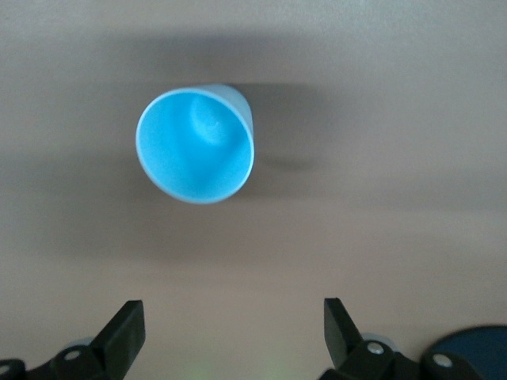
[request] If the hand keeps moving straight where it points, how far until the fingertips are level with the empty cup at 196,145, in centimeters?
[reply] Still 12.7 cm.
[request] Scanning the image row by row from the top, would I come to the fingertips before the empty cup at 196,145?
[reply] No.
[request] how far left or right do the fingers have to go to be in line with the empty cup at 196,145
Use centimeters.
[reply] It comes to 4.1 cm left.
